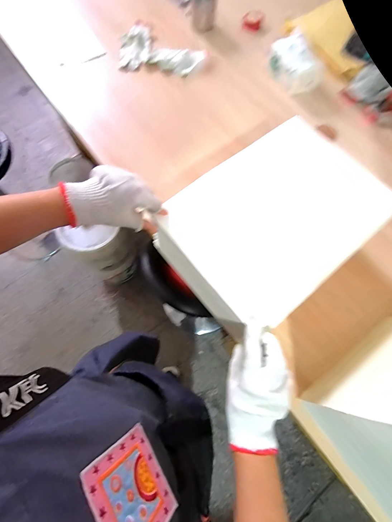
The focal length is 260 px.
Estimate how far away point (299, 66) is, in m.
0.71
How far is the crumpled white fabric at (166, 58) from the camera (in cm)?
81.7
